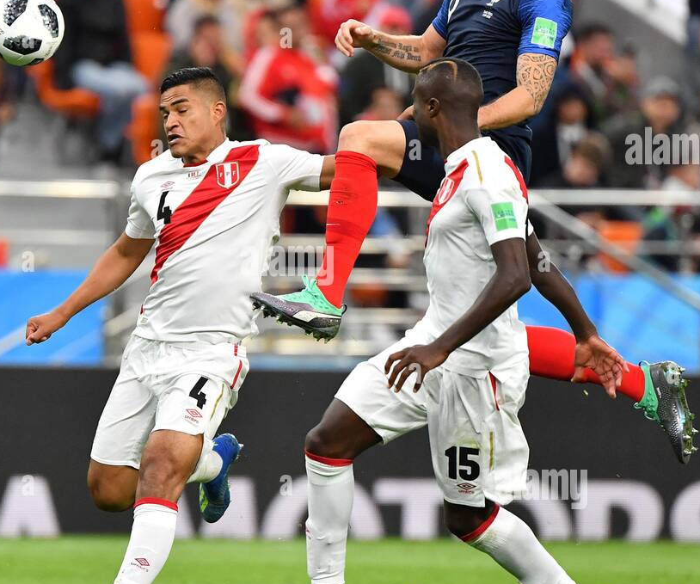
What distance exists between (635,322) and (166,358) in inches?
250

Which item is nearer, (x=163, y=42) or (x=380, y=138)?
(x=380, y=138)

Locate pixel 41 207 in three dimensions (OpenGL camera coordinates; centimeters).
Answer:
(-251, 69, -1473)

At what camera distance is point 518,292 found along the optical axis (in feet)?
20.9

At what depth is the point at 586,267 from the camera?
13.6 meters

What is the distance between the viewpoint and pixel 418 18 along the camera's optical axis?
50.6 feet

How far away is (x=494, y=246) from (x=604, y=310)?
21.6 feet

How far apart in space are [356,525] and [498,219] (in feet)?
20.5

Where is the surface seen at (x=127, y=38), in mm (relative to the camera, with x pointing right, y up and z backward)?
(-1816, 2073, -14802)

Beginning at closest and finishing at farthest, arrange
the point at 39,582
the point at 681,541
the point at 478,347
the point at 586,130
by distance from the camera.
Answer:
the point at 478,347, the point at 39,582, the point at 681,541, the point at 586,130

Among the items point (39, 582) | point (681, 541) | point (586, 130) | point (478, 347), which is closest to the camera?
point (478, 347)

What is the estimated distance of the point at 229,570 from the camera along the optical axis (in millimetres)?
10629

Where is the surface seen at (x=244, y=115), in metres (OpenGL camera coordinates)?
(-0.83, 1.38, -14.25)

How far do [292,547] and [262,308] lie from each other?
563cm

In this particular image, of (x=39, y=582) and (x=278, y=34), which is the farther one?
(x=278, y=34)

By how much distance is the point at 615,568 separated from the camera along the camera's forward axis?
430 inches

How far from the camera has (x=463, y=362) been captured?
6.85m

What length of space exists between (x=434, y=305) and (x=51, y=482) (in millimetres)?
5903

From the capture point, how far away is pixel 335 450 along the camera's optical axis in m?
7.10

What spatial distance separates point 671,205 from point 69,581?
6167 mm

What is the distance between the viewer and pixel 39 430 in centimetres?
1218

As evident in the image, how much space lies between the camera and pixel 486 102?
301 inches
